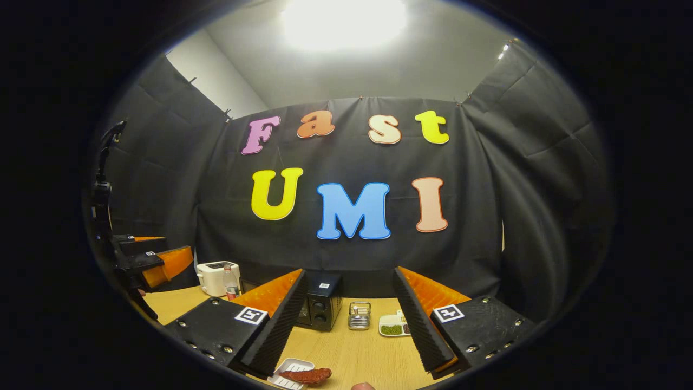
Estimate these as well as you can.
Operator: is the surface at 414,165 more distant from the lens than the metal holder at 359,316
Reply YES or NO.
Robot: YES
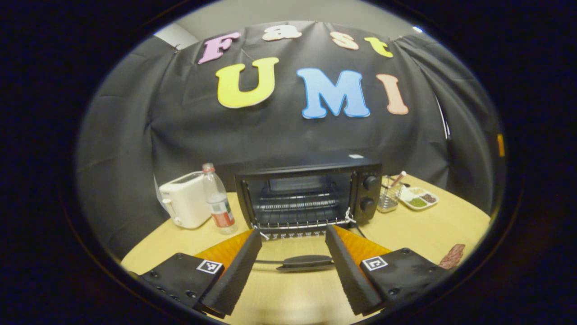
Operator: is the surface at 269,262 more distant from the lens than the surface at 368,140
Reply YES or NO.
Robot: NO
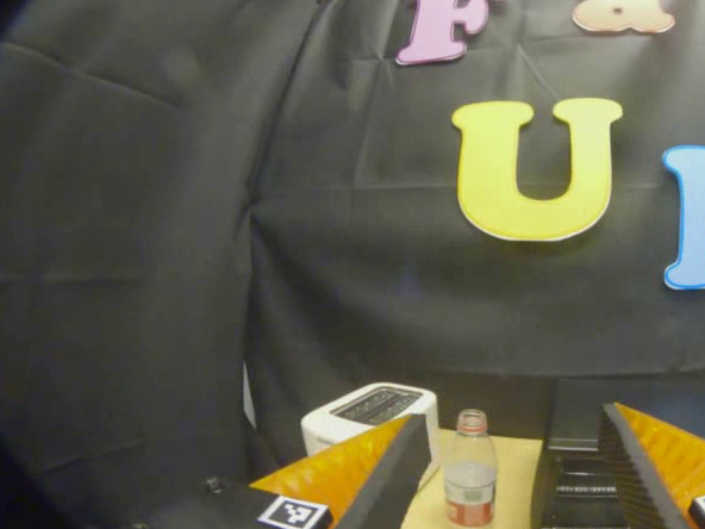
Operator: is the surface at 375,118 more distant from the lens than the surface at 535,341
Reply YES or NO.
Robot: YES
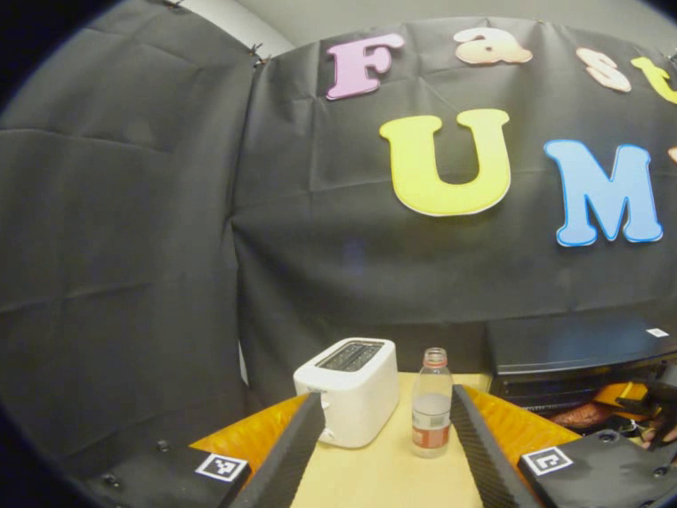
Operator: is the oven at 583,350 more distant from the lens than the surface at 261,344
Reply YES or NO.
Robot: NO
